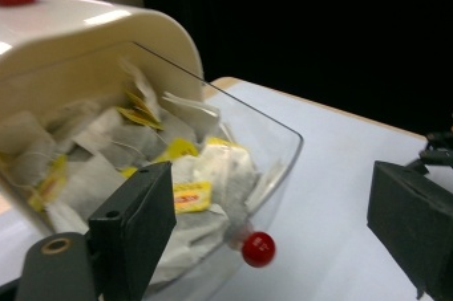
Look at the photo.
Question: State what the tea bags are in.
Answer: The tea bags are in a container with a clear plastic front.

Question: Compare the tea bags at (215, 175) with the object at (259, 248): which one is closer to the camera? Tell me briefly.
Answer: The object at (259, 248), I think.

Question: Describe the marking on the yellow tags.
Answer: Small red printing

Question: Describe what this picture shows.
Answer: A robot gripper's dark jaws are open near a clear-fronted container full of tea bags with yellow tags, on a white table.

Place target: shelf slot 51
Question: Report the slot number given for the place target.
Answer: The place target is shelf slot 51.

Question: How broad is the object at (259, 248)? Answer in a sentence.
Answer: I'd say 1.6 centimeters.

